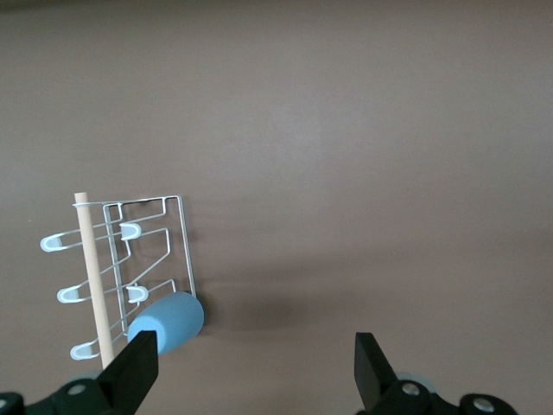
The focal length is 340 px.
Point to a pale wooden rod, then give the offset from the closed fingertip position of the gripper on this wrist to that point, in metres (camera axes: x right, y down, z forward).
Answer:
(94, 286), offset (-0.213, 0.029, 0.238)

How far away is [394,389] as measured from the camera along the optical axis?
0.106 metres

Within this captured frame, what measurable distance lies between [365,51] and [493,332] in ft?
1.660

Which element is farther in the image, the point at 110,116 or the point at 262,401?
the point at 262,401

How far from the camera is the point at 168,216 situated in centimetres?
55.9

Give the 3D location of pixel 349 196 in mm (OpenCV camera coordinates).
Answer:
(114, -24, 544)

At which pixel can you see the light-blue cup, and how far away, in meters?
(167, 323), 0.431 meters

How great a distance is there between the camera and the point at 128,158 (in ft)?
1.817

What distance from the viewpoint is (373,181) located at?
540mm

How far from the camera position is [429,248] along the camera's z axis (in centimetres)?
54.6

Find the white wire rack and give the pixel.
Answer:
(130, 232)

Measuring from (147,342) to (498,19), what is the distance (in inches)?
25.24

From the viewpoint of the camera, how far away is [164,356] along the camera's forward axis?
23.00 inches

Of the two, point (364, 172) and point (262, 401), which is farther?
point (262, 401)

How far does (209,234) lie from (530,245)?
1.726ft

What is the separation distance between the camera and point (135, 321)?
0.428 metres

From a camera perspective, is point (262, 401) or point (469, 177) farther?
point (262, 401)

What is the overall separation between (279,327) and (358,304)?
0.138 meters

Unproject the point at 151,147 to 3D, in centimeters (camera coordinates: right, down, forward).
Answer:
(-21.0, -10.5, 55.0)

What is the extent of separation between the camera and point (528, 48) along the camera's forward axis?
0.512m
